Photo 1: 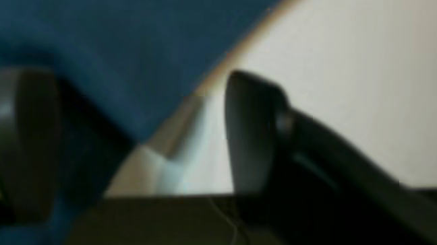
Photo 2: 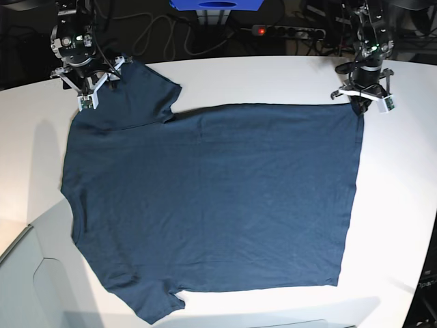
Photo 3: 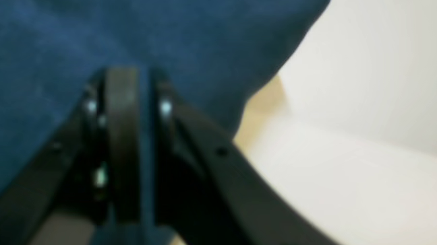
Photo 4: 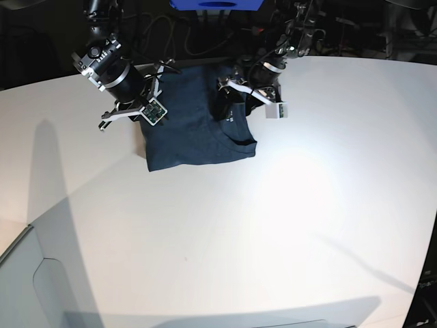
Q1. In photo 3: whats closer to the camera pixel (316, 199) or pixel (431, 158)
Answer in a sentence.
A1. Pixel (316, 199) and pixel (431, 158) differ in depth, and the closer of them is pixel (316, 199).

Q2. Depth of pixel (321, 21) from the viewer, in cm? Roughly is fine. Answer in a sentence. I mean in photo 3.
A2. The camera is separated from pixel (321, 21) by 25 cm.

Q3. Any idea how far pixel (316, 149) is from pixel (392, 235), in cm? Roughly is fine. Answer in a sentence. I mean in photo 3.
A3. The actual distance between pixel (316, 149) and pixel (392, 235) is close to 8 cm.

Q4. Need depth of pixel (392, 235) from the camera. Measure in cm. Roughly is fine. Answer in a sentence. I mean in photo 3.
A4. The depth of pixel (392, 235) is 26 cm.

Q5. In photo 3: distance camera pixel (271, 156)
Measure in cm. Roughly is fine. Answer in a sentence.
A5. Measured from the camera, pixel (271, 156) is 23 cm away.

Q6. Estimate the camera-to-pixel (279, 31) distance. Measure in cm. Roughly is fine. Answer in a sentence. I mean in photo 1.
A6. Pixel (279, 31) lies at roughly 13 cm from the camera.

